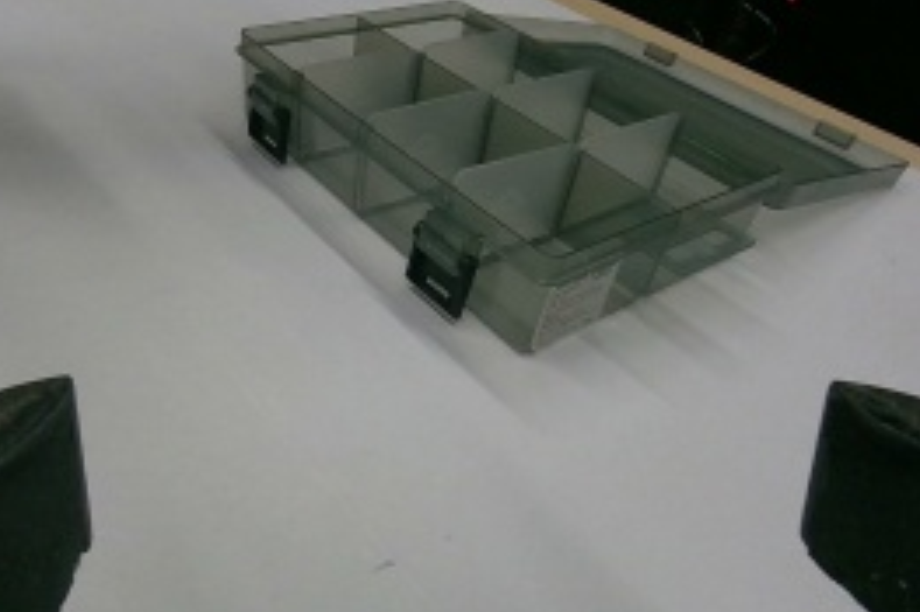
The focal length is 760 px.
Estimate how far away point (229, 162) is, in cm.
32.7
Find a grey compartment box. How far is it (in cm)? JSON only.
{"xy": [557, 162], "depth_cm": 27.9}
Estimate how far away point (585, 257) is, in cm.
23.4
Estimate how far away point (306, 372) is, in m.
0.238
